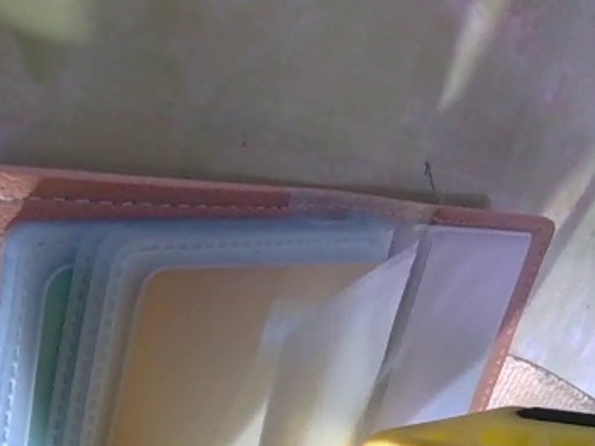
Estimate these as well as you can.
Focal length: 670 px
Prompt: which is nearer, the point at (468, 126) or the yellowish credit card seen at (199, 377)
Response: The yellowish credit card seen at (199, 377)

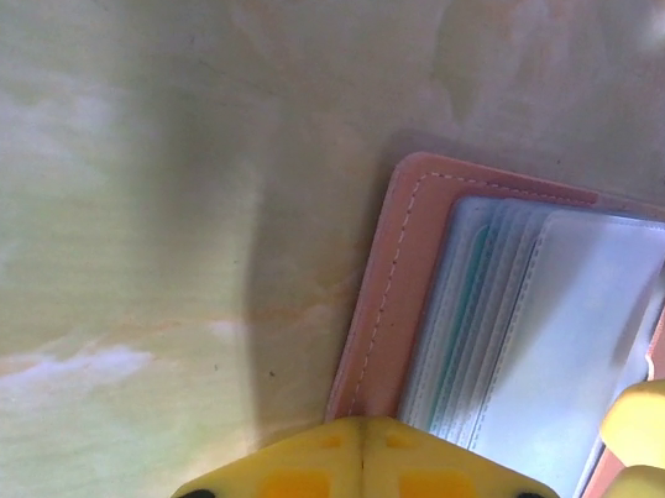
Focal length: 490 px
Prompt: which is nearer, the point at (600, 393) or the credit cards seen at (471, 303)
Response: The credit cards seen at (471, 303)

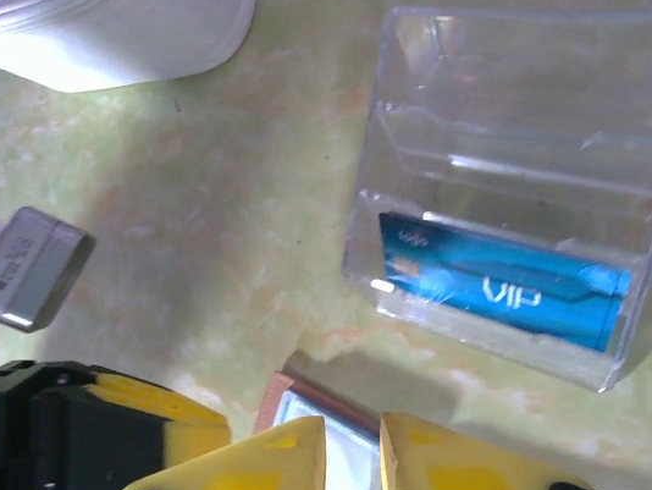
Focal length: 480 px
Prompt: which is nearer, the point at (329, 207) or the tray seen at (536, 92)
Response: The tray seen at (536, 92)

